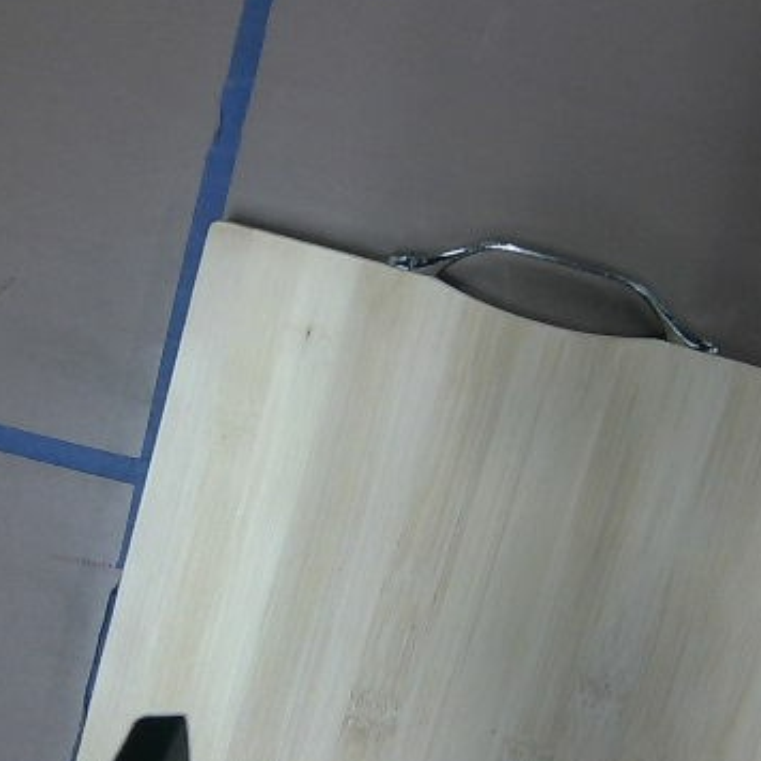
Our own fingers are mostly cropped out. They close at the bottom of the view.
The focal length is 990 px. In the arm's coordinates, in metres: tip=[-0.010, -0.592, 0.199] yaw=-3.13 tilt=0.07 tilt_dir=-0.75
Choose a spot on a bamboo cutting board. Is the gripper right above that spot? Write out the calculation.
Bamboo cutting board: at (507, 576)
Spot straight below the gripper: (470, 514)
Error right in the image ≈ 0.013 m
Error up in the image ≈ -0.022 m
Image right, in the arm's axes = (cos(yaw), sin(yaw)) = (cos(-3.13), sin(-3.13)) = (-1.000, -0.012)
Image up, in the arm's axes = (-sin(yaw), cos(yaw)) = (0.012, -1.000)
Move = error right × image right + error up × image up = 0.013 × (-1.000, -0.012) + (-0.022) × (0.012, -1.000) = (-0.013, 0.022) m
Goal = tip + move = (-0.010, -0.592) + (-0.013, 0.022) = (-0.023, -0.570) m
Length of the move = √((-0.013)² + 0.022²) = 0.026 m
Lined up (within 0.02 m)? 0.026 ≥ 0.02, so no
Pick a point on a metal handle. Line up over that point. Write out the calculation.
Metal handle: at (588, 268)
Spot straight below the gripper: (470, 514)
Error right in the image ≈ 0.043 m
Error up in the image ≈ 0.086 m
Image right, in the arm's axes = (cos(yaw), sin(yaw)) = (cos(-3.13), sin(-3.13)) = (-1.000, -0.012)
Image up, in the arm's axes = (-sin(yaw), cos(yaw)) = (0.012, -1.000)
Move = error right × image right + error up × image up = 0.043 × (-1.000, -0.012) + 0.086 × (0.012, -1.000) = (-0.042, -0.087) m
Goal = tip + move = (-0.010, -0.592) + (-0.042, -0.087) = (-0.052, -0.679) m
Length of the move = √((-0.042)² + (-0.087)²) = 0.097 m
Already lined up (within 0.02 m)? 0.097 ≥ 0.02, so no
